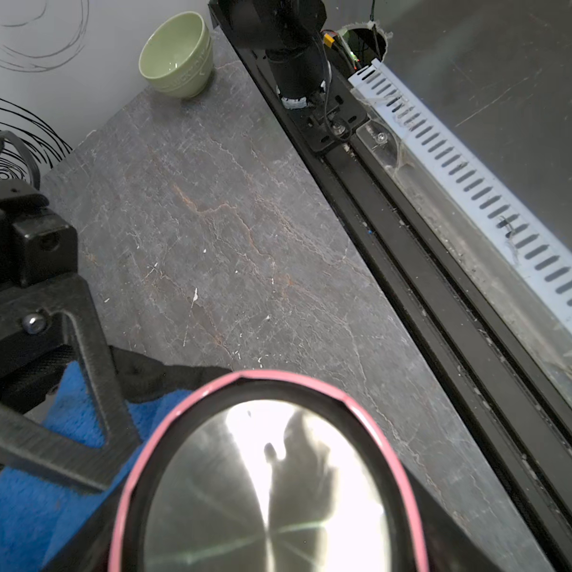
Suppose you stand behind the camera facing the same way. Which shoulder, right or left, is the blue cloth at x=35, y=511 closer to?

left

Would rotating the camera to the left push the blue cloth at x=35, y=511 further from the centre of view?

no

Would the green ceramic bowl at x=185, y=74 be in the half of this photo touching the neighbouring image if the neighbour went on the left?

yes

